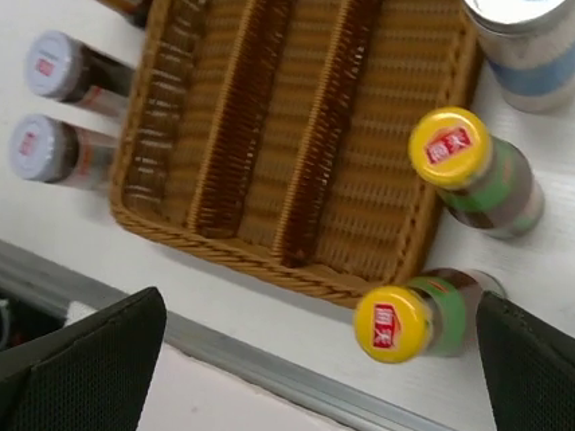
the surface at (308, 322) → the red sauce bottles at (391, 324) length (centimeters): 23.8
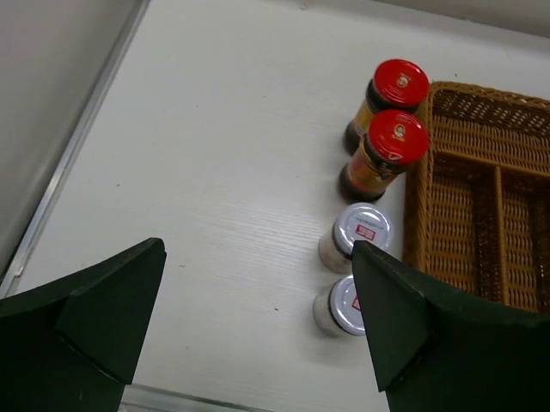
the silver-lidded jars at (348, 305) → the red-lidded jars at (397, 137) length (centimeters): 18.0
